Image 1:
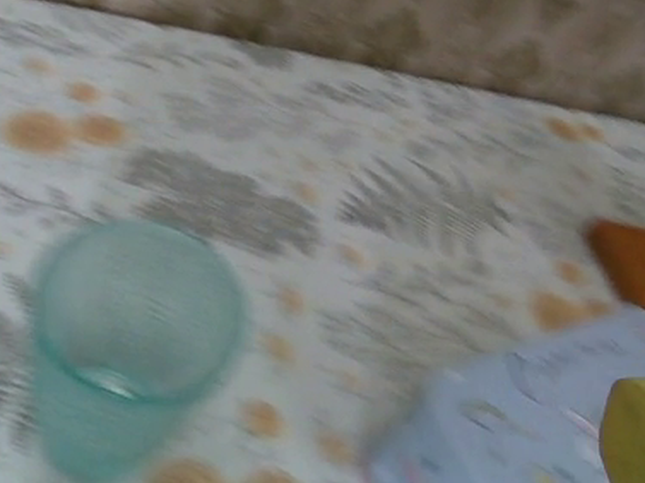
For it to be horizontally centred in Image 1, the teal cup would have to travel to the right.
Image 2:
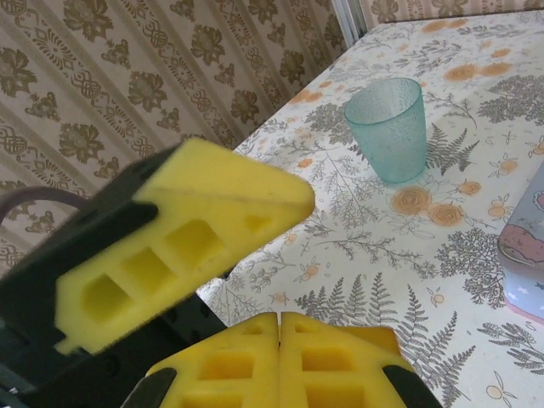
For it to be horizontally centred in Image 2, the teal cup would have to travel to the left.
